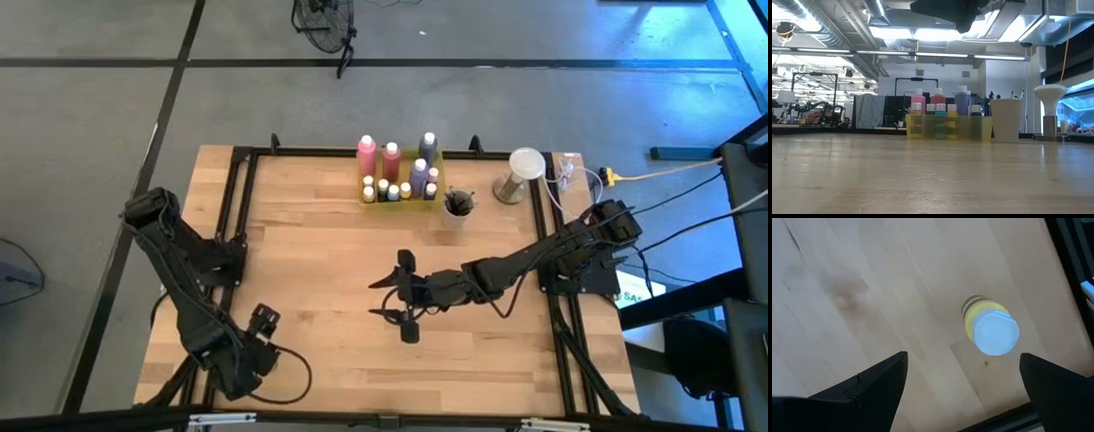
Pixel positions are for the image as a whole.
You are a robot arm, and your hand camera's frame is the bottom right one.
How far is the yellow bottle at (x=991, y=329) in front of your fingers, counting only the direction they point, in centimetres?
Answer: 1.0 centimetres
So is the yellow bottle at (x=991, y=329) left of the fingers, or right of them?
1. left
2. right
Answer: 2.
